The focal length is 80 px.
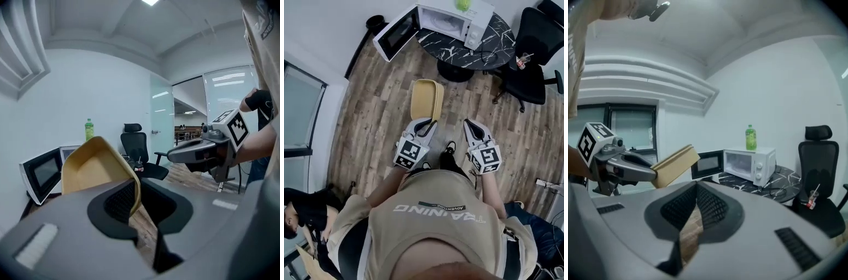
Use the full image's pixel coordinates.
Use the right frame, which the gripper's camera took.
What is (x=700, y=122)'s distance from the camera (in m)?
1.824

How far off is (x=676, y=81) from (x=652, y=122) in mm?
853

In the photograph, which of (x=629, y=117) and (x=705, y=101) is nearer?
(x=629, y=117)

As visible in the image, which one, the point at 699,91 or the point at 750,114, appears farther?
the point at 699,91

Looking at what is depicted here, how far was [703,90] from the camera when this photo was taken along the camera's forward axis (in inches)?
58.37

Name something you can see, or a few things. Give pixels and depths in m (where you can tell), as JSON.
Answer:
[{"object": "held container", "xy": [677, 164], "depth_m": 0.189}, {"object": "microwave", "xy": [750, 165]}]

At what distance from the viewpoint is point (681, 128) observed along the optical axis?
58.66 inches

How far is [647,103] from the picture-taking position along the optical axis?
1.167 m

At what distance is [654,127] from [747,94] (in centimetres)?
170.3

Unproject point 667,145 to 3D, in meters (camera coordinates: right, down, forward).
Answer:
(-0.685, 0.090, 1.306)

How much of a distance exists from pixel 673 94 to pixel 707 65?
127.1cm

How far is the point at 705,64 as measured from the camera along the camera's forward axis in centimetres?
174.8

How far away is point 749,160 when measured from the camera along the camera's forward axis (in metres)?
0.864

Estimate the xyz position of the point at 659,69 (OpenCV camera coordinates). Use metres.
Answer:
(-0.587, -0.913, 0.746)

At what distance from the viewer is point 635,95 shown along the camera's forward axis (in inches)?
35.51

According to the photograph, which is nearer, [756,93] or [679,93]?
[756,93]

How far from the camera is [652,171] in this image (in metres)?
0.142

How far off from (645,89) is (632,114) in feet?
1.680
